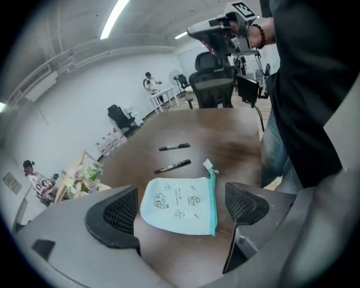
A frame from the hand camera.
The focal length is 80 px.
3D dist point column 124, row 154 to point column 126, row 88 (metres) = 3.5
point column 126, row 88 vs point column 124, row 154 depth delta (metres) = 2.1
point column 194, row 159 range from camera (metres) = 0.3
